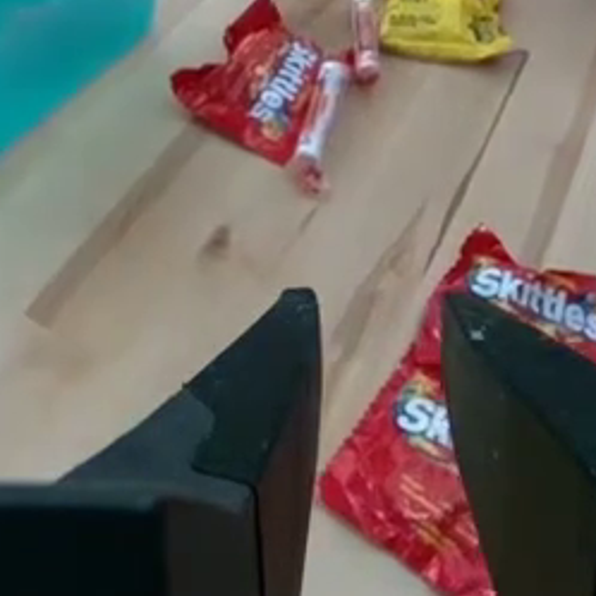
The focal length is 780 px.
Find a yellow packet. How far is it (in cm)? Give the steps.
Pixel: (441, 25)
Edge pixels: (383, 13), (498, 22)
Apparent size = √((498 - 383)² + (22 - 13)²) = 115 px
True size ≈ 6.5 cm
Depth = focal length × true size / apparent size = 780 × 6.5 / 115 = 44.1 cm
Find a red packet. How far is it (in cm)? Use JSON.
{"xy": [245, 94], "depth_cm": 37.2}
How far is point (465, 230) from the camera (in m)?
0.35
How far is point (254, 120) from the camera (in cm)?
36.8
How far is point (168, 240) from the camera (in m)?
0.33
